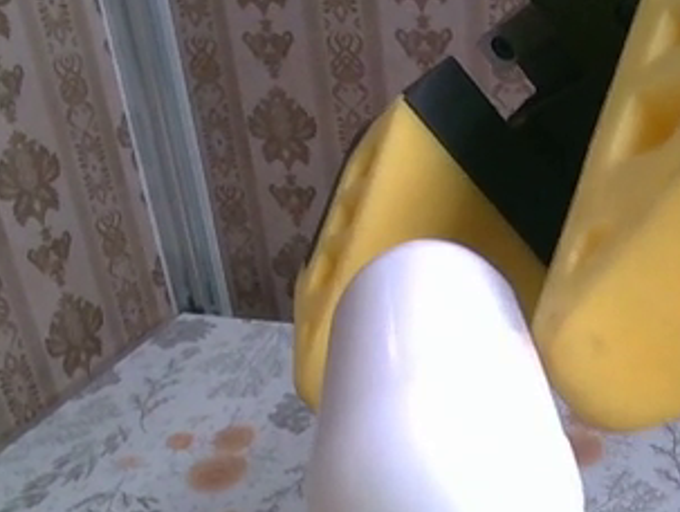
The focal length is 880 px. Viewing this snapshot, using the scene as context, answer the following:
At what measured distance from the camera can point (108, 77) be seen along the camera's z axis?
0.802 metres

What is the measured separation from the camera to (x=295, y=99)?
78.0 cm

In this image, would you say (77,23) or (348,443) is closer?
(348,443)

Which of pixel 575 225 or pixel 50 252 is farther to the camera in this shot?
pixel 50 252

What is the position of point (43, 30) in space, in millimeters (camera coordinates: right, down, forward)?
(-226, -173, 734)

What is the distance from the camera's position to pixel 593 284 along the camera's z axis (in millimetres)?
84

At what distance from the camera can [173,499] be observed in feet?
1.874

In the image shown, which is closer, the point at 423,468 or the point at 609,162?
the point at 423,468

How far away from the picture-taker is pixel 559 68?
182 millimetres

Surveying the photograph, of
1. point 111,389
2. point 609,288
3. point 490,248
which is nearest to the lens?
point 609,288

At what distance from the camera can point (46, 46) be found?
0.737 metres

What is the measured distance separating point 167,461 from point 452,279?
1.865 feet

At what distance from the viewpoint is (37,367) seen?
0.738 m

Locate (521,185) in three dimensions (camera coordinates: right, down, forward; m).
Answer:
(0.037, -0.014, 0.177)

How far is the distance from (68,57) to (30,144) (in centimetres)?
8.4

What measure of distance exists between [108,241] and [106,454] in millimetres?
235

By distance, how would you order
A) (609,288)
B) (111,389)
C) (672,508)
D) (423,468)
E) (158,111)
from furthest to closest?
1. (158,111)
2. (111,389)
3. (672,508)
4. (609,288)
5. (423,468)

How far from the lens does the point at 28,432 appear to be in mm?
677

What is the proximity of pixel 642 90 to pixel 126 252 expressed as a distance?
0.770 metres

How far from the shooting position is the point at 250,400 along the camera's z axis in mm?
674

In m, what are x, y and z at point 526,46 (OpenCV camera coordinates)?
(0.039, -0.043, 0.181)

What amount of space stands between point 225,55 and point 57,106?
145mm

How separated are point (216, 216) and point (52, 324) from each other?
0.622ft
